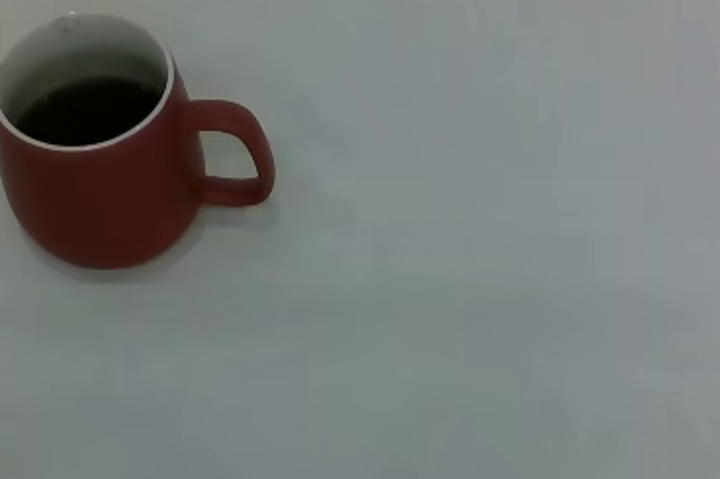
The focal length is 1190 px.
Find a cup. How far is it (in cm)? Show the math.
Pixel: (96, 188)
Edge pixels: (59, 18), (175, 242)
Size in pixels = √((175 − 59)² + (242 − 18)²) = 252 px
Real size ≈ 11.5 cm
Distance = focal length × real size / size in pixels = 1190 × 11.5 / 252 = 54.3 cm
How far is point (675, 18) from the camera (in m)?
0.647
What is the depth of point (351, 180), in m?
0.600
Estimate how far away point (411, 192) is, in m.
0.595
